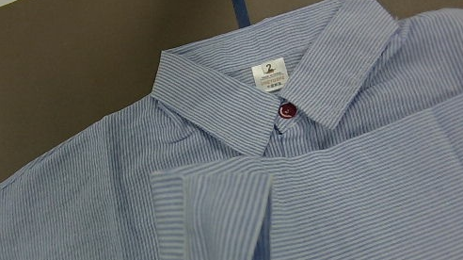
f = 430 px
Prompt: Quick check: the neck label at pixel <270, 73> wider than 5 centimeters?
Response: No.

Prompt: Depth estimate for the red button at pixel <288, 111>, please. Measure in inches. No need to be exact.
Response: Roughly 13 inches from the viewpoint.

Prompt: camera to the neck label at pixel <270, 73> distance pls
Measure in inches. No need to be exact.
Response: About 13 inches.

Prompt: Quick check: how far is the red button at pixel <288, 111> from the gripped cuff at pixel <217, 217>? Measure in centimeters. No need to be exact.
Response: Just about 17 centimeters.

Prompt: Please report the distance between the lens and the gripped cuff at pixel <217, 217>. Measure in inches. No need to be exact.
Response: The gripped cuff at pixel <217, 217> sits about 7 inches away.

